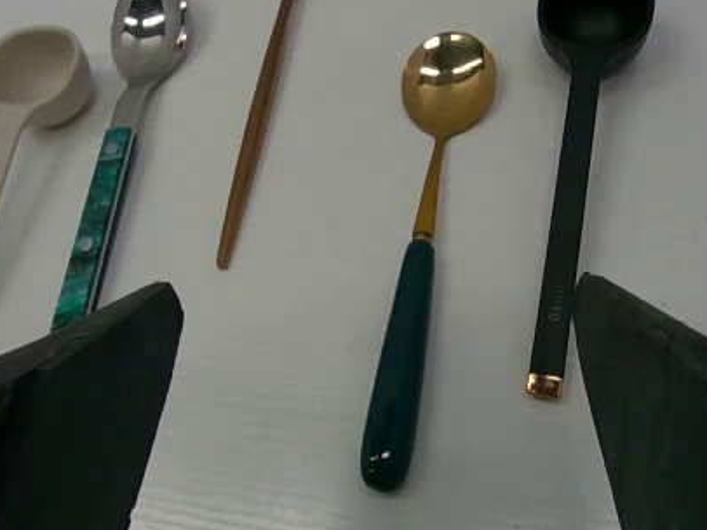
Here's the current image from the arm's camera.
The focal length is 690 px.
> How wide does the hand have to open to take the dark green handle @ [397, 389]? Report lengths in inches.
0.5
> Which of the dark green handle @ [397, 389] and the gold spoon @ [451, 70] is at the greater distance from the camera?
gold spoon
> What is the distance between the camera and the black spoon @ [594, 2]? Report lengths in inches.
11.5
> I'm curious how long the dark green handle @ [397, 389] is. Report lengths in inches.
3.4
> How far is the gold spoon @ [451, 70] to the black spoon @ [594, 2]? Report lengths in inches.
2.7
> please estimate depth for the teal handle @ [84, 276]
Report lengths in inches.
10.3
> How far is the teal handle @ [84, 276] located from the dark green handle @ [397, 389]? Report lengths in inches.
5.2
